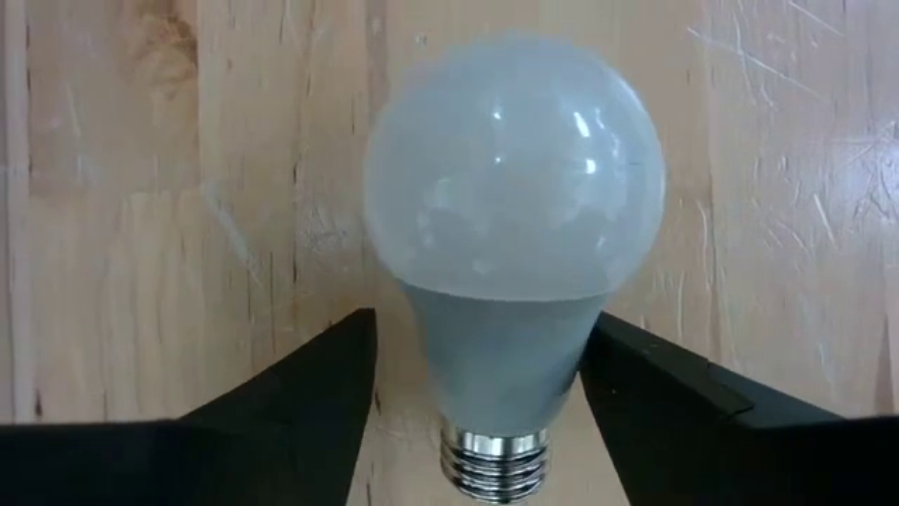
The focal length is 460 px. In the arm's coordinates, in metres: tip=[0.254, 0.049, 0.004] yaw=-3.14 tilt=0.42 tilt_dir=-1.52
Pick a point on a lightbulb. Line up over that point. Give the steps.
Lightbulb: at (509, 231)
Spot straight below the gripper: (490, 327)
Error right in the image: about 0.002 m
Error up in the image: about 0.021 m
Image right, in the arm's axes = (cos(yaw), sin(yaw)) = (cos(-3.14), sin(-3.14)) = (-1.000, -0.002)
Image up, in the arm's axes = (-sin(yaw), cos(yaw)) = (0.002, -1.000)
Move = error right * image right + error up * image up = 0.002 * (-1.000, -0.002) + 0.021 * (0.002, -1.000) = (-0.002, -0.021) m
New position = tip + move = (0.254, 0.049) + (-0.002, -0.021) = (0.252, 0.028) m
Length of the move = sqrt((-0.002)^2 + (-0.021)^2) = 0.021 m
Lined up already (within 0.02 m)? 0.021 >= 0.02, so no
